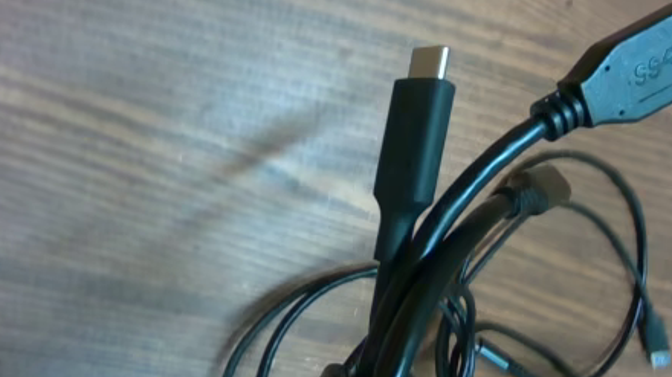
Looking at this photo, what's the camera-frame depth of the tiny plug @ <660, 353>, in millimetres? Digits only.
326

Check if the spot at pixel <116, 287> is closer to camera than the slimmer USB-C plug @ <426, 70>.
No

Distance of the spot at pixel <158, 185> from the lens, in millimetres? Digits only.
223

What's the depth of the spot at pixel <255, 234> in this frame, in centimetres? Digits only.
23.7

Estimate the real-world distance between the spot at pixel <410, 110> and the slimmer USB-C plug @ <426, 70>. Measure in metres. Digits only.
0.010

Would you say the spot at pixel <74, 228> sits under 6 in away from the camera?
No

